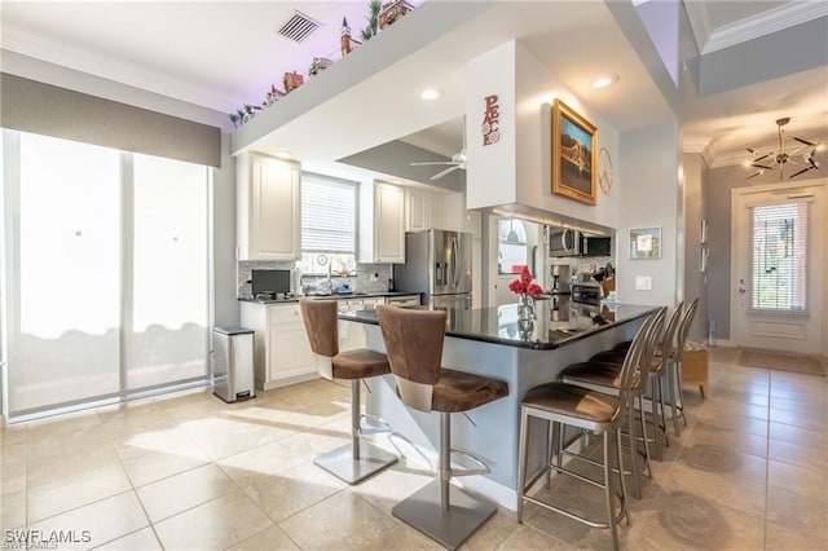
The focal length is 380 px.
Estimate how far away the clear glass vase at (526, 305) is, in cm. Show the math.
Edges: (525, 293), (525, 319)
True size ≈ 18.2 cm
Size in pixels = 319 - 293 = 26 px
Distance from the camera = focal length · true size / size in pixels = 380 · 18.2 / 26 = 266.0 cm
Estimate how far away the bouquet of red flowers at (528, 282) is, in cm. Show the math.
Edges: (522, 267), (541, 296)
True size ≈ 23.5 cm
Size in pixels = √((541 - 522)² + (296 - 267)²) = 35 px
Distance from the camera = focal length · true size / size in pixels = 380 · 23.5 / 35 = 255.1 cm
